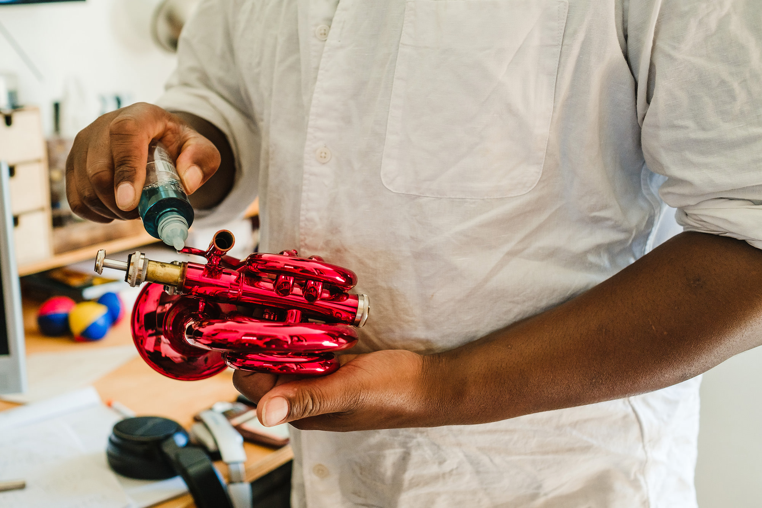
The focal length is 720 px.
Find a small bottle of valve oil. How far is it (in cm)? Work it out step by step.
Position in the image: (164, 200)
Endpoints: (154, 141), (176, 249)
Apparent size = sqrt((176 - 154)^2 + (249 - 141)^2) = 110 px
True size: about 7.7 cm
Distance from the camera = focal length * true size / apparent size = 720 * 7.7 / 110 = 50.4 cm
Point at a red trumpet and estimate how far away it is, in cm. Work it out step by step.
Position in the image: (241, 312)
Endpoints: (95, 268), (367, 316)
Apparent size = sqrt((367 - 95)^2 + (316 - 268)^2) = 276 px
True size: about 19.5 cm
Distance from the camera = focal length * true size / apparent size = 720 * 19.5 / 276 = 50.9 cm
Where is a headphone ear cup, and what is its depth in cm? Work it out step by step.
Position in the image: (142, 447)
Endpoints: (106, 458), (186, 434)
Apparent size = sqrt((186 - 106)^2 + (458 - 434)^2) = 84 px
True size: about 8.6 cm
Distance from the camera = focal length * true size / apparent size = 720 * 8.6 / 84 = 73.7 cm
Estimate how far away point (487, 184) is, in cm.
56.2
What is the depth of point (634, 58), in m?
0.527
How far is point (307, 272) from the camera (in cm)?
50.2
